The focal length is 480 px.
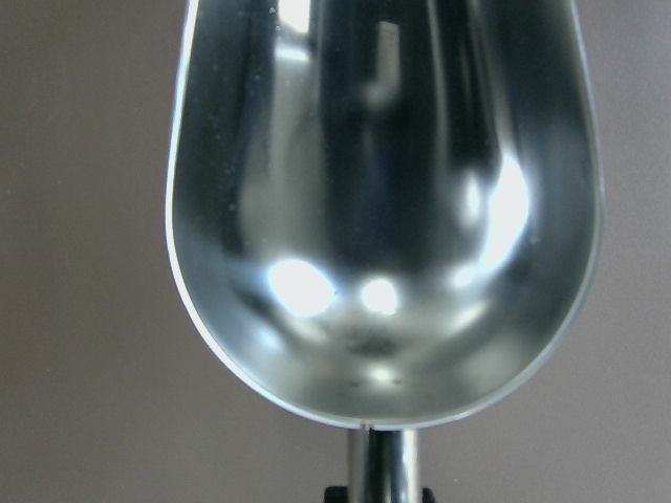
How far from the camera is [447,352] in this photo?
0.141 metres

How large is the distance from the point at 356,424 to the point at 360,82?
102mm

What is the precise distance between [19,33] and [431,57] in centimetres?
22.3

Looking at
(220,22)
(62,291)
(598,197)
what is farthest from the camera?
(62,291)

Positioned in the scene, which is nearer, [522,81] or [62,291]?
[522,81]

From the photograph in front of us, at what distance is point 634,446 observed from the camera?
0.898 feet

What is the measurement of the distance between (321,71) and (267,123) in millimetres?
23

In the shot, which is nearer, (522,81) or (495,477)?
(522,81)

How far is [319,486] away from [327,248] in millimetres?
191

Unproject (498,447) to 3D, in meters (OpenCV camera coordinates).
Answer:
(0.092, 0.113, 0.276)

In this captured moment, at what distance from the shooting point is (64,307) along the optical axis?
0.887ft

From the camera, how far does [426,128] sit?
15.4 cm

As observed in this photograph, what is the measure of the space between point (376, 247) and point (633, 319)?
190 millimetres

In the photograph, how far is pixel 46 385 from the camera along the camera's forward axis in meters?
0.277

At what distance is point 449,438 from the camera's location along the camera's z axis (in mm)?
275

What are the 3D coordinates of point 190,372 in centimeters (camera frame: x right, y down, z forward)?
(-8.3, 6.9, 27.4)

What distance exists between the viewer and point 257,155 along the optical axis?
0.149m

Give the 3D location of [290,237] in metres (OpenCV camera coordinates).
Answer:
(-0.014, -0.004, 0.149)

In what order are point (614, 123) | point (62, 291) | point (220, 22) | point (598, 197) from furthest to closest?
point (62, 291)
point (614, 123)
point (598, 197)
point (220, 22)

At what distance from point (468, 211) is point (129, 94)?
0.630 feet

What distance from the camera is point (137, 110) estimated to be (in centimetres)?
25.3

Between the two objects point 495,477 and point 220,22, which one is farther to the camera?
point 495,477

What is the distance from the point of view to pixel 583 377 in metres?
0.268
